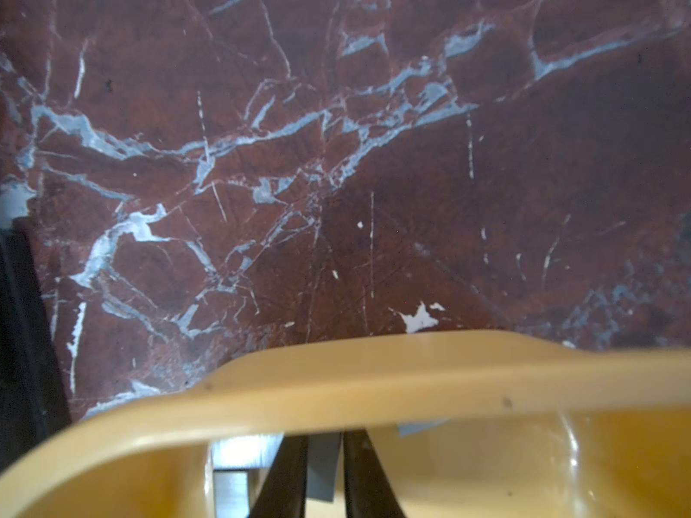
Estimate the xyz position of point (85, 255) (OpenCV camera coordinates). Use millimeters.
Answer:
(-97, -1, 101)

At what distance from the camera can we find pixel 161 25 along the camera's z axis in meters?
0.101

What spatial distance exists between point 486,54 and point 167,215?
125 mm

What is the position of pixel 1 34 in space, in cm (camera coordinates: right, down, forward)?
(-12.8, -7.8, 9.8)

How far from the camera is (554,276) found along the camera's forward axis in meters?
0.108

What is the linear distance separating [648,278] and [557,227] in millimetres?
35

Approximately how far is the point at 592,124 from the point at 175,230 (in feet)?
0.495

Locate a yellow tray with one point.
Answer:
(367,385)

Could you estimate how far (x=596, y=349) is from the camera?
0.356ft

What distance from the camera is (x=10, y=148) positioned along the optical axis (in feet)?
0.324

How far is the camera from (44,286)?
3.94 inches

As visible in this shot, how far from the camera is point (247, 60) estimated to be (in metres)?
0.103

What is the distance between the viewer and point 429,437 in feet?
0.334

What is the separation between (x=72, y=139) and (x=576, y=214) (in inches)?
7.17

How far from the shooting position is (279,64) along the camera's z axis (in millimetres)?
103
